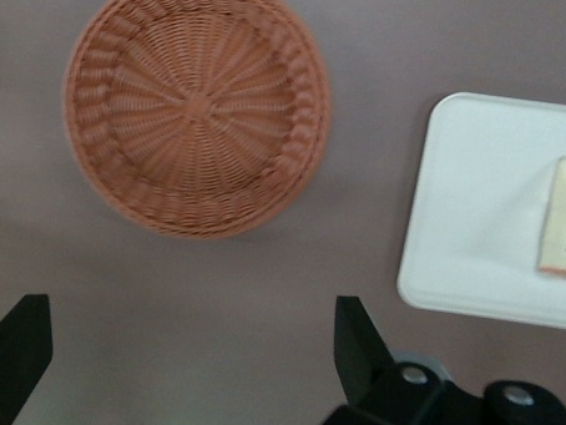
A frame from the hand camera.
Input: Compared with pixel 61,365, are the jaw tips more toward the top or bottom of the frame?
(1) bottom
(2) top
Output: (2) top
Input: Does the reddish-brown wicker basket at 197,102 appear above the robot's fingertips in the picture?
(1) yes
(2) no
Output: (1) yes
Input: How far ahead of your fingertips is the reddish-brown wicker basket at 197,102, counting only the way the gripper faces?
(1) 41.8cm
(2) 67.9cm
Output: (1) 41.8cm
